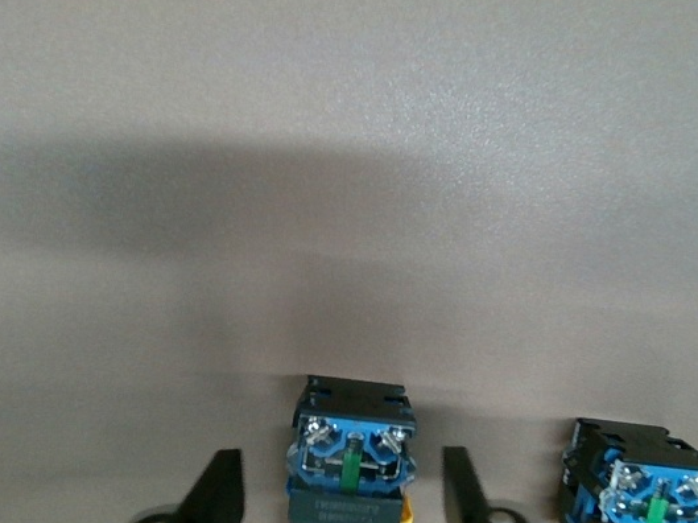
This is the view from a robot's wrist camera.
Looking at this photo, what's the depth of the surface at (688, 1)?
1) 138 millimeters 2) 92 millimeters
1)

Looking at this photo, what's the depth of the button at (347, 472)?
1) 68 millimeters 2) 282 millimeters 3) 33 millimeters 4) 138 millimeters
4)

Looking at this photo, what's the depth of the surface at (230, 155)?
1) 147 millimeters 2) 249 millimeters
1)

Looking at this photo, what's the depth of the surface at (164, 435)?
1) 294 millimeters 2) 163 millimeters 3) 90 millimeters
2)

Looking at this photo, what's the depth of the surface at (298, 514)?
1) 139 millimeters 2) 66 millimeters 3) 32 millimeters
1)

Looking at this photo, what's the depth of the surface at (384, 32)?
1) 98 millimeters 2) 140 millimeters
2)

